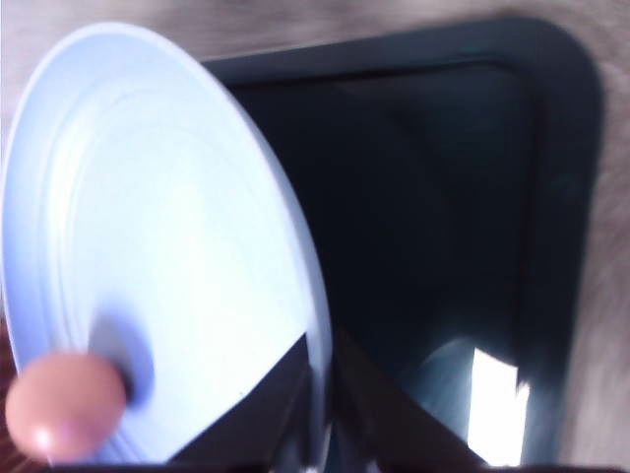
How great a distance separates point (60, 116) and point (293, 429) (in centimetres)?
16.6

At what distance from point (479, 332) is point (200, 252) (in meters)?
0.10

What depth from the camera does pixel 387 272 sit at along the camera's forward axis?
135mm

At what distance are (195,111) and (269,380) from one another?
8.9 cm

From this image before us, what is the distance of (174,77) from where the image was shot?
139 mm

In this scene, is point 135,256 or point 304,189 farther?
point 135,256

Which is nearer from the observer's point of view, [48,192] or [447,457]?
[447,457]

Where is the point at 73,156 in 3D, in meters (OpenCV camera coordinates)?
(-0.107, -0.034, 0.191)

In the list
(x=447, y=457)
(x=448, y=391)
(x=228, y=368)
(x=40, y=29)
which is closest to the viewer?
(x=447, y=457)

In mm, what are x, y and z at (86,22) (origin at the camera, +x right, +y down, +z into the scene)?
(-115, -103, 217)

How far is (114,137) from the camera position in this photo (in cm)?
17.4

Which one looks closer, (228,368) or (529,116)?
(529,116)

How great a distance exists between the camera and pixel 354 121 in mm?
134

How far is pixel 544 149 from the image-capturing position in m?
0.11

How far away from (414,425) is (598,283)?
0.06 m

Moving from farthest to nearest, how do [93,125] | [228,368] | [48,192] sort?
[48,192] > [93,125] > [228,368]

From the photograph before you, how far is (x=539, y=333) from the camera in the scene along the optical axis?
111 millimetres

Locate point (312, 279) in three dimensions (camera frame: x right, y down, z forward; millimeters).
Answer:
(-2, 9, 95)

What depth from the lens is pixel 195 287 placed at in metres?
0.16

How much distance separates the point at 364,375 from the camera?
0.307 feet

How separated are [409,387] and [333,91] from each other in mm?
94

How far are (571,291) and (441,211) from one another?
3.7 cm

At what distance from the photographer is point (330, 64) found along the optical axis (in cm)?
13.4
